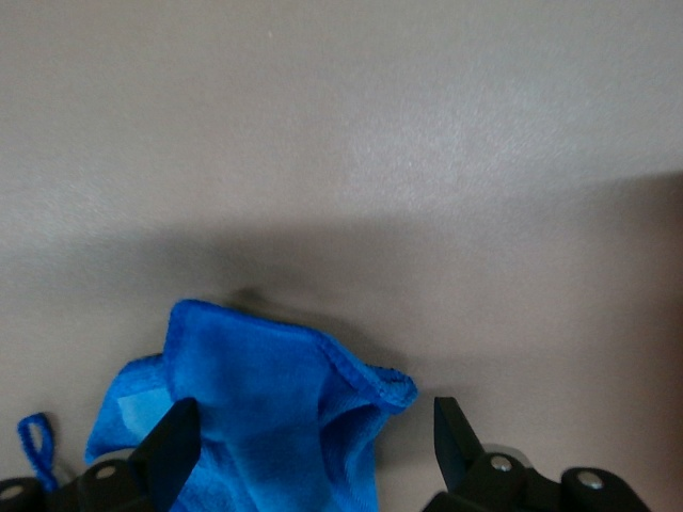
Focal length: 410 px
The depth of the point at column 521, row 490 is 96mm.
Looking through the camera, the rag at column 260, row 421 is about 143mm away.
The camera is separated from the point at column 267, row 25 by 147mm.
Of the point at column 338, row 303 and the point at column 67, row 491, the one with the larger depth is the point at column 338, row 303.
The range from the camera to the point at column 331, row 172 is 154mm.
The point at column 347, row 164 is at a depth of 153mm.
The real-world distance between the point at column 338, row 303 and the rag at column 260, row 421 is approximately 51mm.
